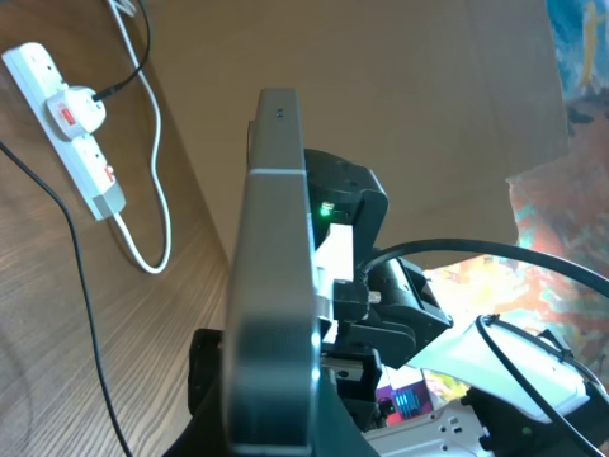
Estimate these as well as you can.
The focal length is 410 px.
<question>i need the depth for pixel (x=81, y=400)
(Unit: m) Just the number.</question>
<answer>0.366</answer>
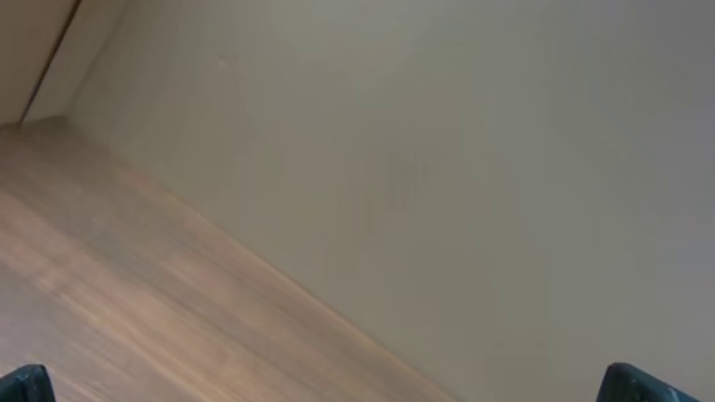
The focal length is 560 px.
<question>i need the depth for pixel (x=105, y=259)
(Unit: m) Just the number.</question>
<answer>0.711</answer>
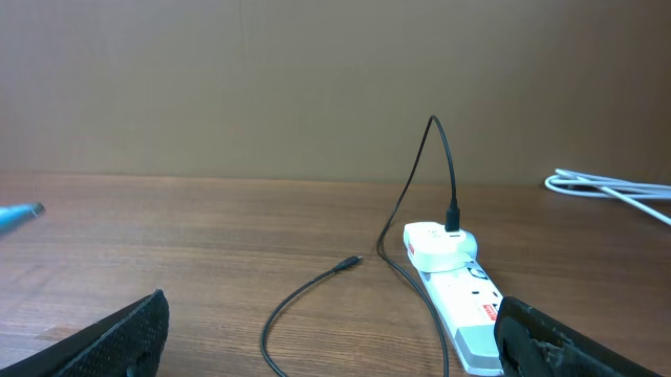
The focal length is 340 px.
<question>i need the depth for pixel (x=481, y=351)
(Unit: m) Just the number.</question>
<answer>0.271</answer>
